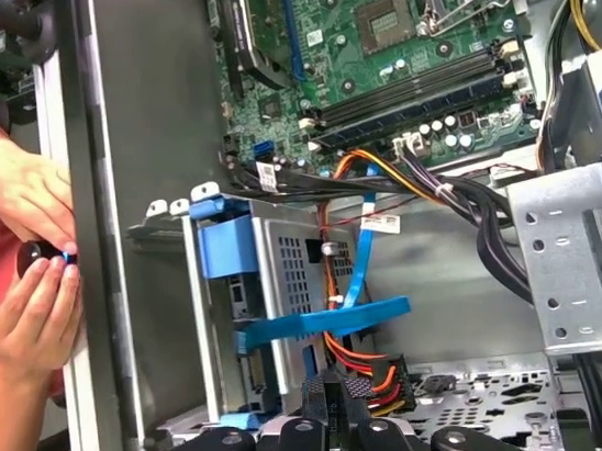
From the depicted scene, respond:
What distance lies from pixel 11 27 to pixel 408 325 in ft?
1.906

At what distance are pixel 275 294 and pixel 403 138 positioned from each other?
0.150 m

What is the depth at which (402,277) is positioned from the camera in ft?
1.108

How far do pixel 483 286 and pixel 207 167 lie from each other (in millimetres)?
233

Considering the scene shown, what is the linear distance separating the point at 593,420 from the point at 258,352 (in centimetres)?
14.1

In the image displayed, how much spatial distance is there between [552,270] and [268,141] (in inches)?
10.40

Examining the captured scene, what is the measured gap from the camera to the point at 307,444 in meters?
0.102

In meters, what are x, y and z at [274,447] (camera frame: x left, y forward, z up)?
(0.007, 0.111, -0.057)

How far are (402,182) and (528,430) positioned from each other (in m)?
0.146

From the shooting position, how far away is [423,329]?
32.8 cm

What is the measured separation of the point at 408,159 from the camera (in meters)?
0.274

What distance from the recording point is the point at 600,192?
0.143 meters

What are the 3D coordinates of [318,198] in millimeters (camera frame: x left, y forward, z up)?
(-11, 291, 18)

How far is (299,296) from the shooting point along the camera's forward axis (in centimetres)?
24.6

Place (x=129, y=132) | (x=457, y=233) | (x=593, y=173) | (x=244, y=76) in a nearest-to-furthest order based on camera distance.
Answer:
(x=593, y=173), (x=129, y=132), (x=457, y=233), (x=244, y=76)

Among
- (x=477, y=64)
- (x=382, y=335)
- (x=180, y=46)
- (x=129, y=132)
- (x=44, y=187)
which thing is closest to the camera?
(x=129, y=132)

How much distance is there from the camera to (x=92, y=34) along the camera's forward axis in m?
0.261

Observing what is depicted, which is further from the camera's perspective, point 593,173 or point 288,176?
point 288,176

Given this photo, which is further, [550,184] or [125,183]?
[125,183]

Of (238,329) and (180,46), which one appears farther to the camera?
(180,46)

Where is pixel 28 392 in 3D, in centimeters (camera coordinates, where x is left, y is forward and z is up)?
(32.5, 51.4, -19.9)

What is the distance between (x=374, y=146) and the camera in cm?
31.2

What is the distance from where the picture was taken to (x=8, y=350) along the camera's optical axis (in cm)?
45.3
